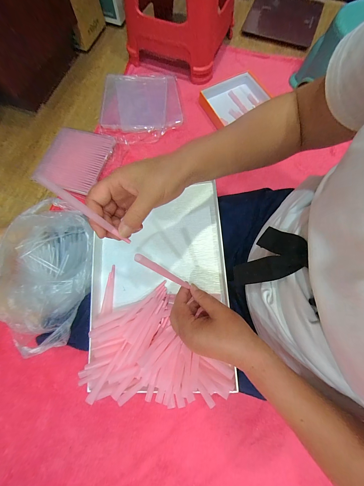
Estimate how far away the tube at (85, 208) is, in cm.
22.0
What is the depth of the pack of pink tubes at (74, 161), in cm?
64.5
